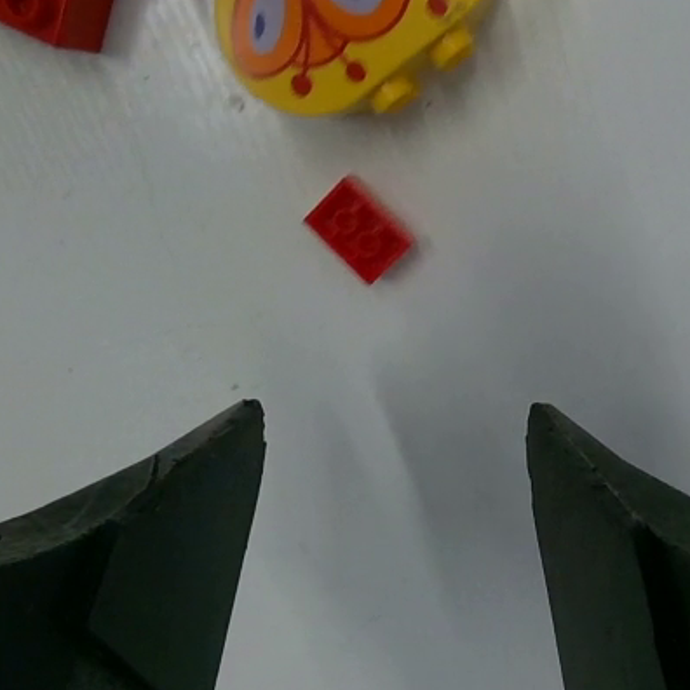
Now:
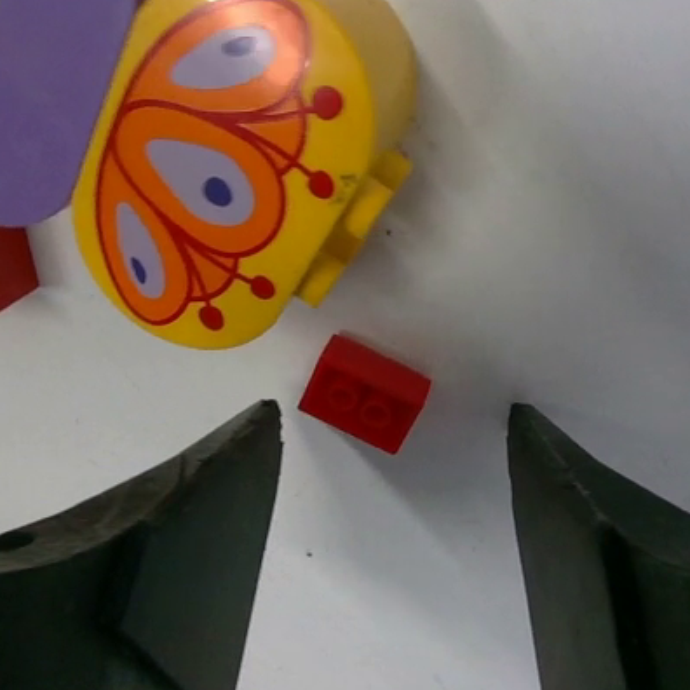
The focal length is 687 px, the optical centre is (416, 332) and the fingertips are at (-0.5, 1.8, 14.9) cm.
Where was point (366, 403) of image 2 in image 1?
[363, 232]
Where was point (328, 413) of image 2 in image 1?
[327, 232]
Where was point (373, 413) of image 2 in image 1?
[365, 243]
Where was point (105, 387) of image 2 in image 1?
[113, 169]
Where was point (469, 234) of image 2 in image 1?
[489, 123]
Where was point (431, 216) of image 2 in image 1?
[465, 98]
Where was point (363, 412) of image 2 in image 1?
[357, 239]
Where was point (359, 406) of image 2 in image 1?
[356, 234]
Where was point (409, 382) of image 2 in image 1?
[401, 229]
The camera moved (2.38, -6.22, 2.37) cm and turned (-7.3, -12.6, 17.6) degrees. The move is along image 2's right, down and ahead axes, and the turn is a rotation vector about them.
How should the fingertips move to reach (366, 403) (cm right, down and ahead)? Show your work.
Same point in image 1: (363, 232)
Lens distortion: small
Without the rotation = (363, 232) rotated by (7.3, 12.6, -17.6) degrees = (471, 139)
Parallax in y = 139 - 403 = -264 px
Pixels from centre = 139 - 332 = -193 px
Depth = (focal length × move down - pixels from centre × move ahead) / parallax = (687 × (-6.22) - (-193) × 2.37) / (-264) = (-4273.14 - (-457.41)) / (-264) = -3815.73 / (-264) = 14.5 cm
Right of the camera = (x - centre x) × depth / focal length = (366 - 416) × 14.5 / 687 = -1.1 cm
Down from the camera = (y - centre y) × depth / focal length = (403 - 332) × 14.5 / 687 = 1.5 cm
Offset = (right, down, depth) - fingertips = (-1.1, 1.5, 14.5) - (-0.5, 1.8, 14.9) = (-0.6, -0.3, -0.4) cm
Would closing now pinch that exact spot? yes
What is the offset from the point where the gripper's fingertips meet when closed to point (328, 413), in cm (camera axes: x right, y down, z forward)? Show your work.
Same point in image 1: (327, 232)
Lens distortion: small
Without the rotation = (327, 232) rotated by (7.3, 12.6, -17.6) degrees = (436, 152)
Parallax in y = 152 - 413 = -261 px
Pixels from centre = 152 - 332 = -180 px
Depth = (focal length × move down - pixels from centre × move ahead) / parallax = (687 × (-6.22) - (-180) × 2.37) / (-261) = (-4273.14 - (-426.6)) / (-261) = -3846.54 / (-261) = 14.7 cm
Right of the camera = (x - centre x) × depth / focal length = (328 - 416) × 14.7 / 687 = -1.9 cm
Down from the camera = (y - centre y) × depth / focal length = (413 - 332) × 14.7 / 687 = 1.7 cm
Offset = (right, down, depth) - fingertips = (-1.9, 1.7, 14.7) - (-0.5, 1.8, 14.9) = (-1.4, -0.1, -0.2) cm
Would closing now pinch that exact spot? yes
